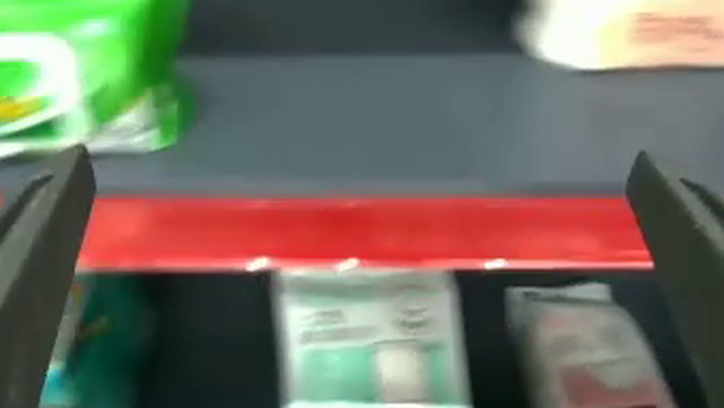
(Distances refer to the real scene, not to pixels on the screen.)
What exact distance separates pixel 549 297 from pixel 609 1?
1.446 feet

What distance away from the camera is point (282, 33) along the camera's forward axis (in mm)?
501

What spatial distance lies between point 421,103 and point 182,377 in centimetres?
51.2

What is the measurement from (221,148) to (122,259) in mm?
82

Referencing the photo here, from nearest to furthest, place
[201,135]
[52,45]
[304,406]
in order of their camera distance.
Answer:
[52,45], [201,135], [304,406]

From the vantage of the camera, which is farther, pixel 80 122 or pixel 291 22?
pixel 291 22

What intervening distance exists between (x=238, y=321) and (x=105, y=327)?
19.1 centimetres

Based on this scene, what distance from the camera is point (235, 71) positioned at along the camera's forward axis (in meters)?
0.46

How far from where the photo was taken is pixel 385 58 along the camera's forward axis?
47.7cm

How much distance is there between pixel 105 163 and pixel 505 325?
56.2 cm

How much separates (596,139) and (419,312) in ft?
1.14

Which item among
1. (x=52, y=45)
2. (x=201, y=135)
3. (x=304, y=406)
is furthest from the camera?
(x=304, y=406)

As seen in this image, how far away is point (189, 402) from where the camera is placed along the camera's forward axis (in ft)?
2.59

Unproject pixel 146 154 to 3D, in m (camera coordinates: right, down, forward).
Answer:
(-0.122, -0.027, 0.391)

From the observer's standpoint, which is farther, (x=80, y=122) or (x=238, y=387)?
(x=238, y=387)

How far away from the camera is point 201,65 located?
0.47 meters

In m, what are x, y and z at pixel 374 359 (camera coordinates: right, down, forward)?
(0.011, 0.154, 0.703)

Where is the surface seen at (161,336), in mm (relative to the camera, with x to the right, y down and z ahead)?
(-241, 159, 835)

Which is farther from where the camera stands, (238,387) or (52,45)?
(238,387)

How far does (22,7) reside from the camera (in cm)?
31.4

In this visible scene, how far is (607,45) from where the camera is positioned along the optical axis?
1.481 feet

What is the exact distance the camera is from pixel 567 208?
36.8cm

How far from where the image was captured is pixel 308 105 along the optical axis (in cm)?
43.3
